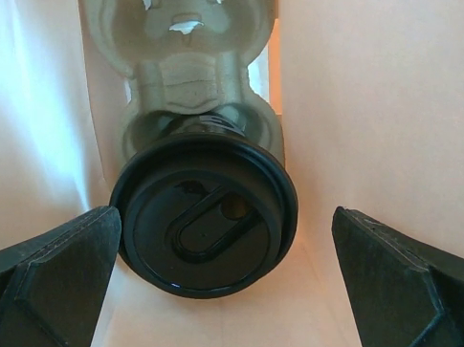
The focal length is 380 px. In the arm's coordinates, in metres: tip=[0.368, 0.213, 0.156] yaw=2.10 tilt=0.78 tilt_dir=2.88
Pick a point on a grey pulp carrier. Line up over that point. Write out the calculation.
Grey pulp carrier: pixel (176, 11)
Going straight down, the gripper lands at: (163, 162)
Offset right in the image ≈ 0.024 m
Offset up in the image ≈ 0.071 m
Image right, in the arm's axes = (cos(yaw), sin(yaw)) = (cos(2.10), sin(2.10)) = (-0.505, 0.863)
Image up, in the arm's axes = (-sin(yaw), cos(yaw)) = (-0.863, -0.505)
Move = offset right × image right + offset up × image up = 0.024 × (-0.505, 0.863) + 0.071 × (-0.863, -0.505) = (-0.073, -0.015) m
Target = tip + move = (0.368, 0.213) + (-0.073, -0.015) = (0.295, 0.198) m
Distance to move = √((-0.073)² + (-0.015)²) = 0.075 m
Lined up before moving (within 0.02 m)? 0.075 ≥ 0.02, so no
